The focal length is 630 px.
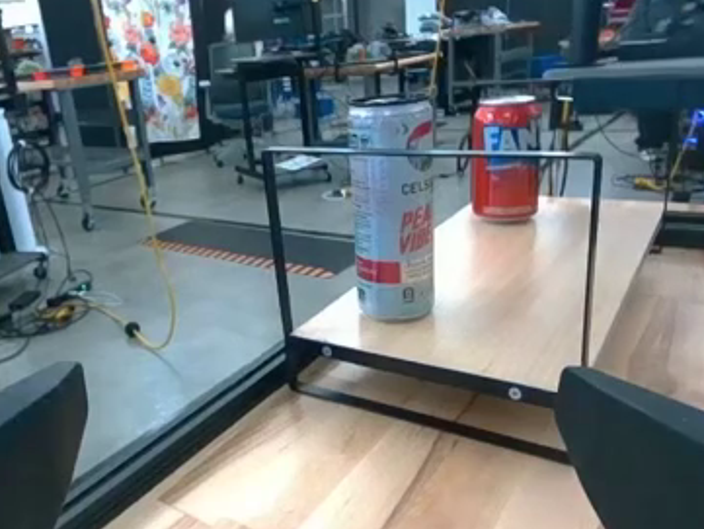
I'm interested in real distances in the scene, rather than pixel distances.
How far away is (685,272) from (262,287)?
2534mm

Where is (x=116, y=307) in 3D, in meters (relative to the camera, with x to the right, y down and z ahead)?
(-1.139, 0.206, 2.922)

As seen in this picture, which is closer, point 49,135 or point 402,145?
point 402,145

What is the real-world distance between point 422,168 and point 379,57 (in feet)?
15.813

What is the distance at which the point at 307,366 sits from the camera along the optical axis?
499 millimetres

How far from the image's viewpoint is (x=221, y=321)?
2707 mm

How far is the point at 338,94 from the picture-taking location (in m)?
5.409

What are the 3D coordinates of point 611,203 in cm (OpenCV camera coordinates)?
(27.6, -6.5, 72.4)

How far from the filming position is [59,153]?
185.34 inches

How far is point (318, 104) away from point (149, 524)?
524.7cm

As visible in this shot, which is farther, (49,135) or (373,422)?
(49,135)

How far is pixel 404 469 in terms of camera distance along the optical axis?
1.263 ft

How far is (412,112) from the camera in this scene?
16.69 inches

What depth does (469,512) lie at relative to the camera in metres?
0.348

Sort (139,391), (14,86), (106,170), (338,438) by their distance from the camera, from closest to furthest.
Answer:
1. (338,438)
2. (139,391)
3. (14,86)
4. (106,170)

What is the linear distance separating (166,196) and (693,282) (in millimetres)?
4858

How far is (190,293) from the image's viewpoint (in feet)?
9.959

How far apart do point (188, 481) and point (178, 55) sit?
5.209 metres

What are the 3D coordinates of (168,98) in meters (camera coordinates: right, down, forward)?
(-1.585, -1.429, 5.313)

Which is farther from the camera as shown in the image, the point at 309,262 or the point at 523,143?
the point at 309,262

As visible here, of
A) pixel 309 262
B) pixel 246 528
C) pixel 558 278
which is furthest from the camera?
pixel 309 262

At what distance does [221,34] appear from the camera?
485.2cm

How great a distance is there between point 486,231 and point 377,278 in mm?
245
